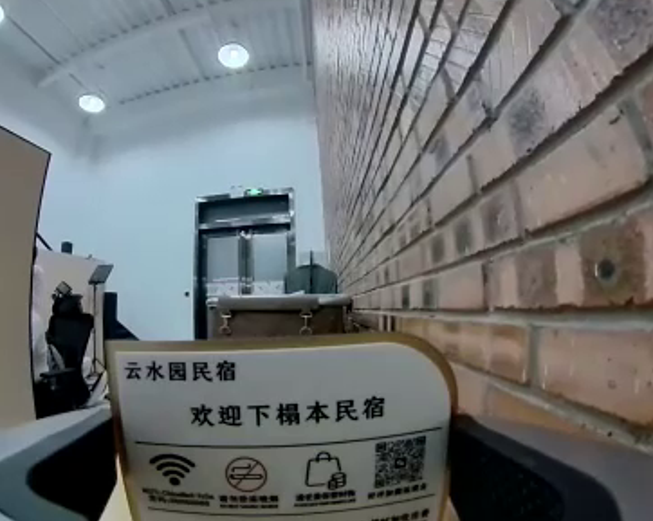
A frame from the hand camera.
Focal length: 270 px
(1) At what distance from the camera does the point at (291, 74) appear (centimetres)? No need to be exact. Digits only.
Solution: 527
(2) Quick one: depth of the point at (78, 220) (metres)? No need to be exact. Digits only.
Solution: 4.61
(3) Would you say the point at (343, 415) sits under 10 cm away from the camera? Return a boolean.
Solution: true
